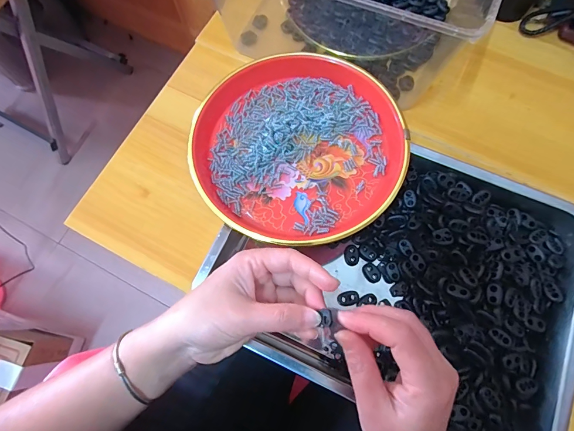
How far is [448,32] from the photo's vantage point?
0.29 m

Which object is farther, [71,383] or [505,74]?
[505,74]

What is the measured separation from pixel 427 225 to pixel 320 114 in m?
0.17

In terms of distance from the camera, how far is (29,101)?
107.2cm

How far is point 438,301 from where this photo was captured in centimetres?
32.8

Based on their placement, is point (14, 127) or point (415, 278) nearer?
point (415, 278)

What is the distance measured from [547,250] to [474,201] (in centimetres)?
9.3

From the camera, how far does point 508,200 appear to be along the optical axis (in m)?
0.38

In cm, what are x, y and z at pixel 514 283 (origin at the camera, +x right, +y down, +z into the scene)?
(22.4, 6.7, 33.0)

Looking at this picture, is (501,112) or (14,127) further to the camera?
(14,127)

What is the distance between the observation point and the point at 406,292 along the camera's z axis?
35.2cm

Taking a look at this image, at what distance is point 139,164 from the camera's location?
0.41 m

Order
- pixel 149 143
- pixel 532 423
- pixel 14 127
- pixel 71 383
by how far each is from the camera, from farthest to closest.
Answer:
pixel 14 127 → pixel 149 143 → pixel 532 423 → pixel 71 383

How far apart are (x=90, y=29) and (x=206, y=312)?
1.41 meters

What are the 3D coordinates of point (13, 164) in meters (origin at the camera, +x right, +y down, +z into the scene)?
(-0.953, -0.177, 1.131)

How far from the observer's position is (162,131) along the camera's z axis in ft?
1.39

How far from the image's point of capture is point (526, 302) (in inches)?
13.07

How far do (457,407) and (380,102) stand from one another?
12.63 inches

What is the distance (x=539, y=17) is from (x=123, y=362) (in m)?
0.67

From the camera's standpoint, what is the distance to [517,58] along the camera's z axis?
0.48 meters

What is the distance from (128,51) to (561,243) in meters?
1.41

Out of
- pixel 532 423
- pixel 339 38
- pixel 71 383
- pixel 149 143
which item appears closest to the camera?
pixel 71 383

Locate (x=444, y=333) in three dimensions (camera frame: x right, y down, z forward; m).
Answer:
(0.149, 0.112, 0.317)
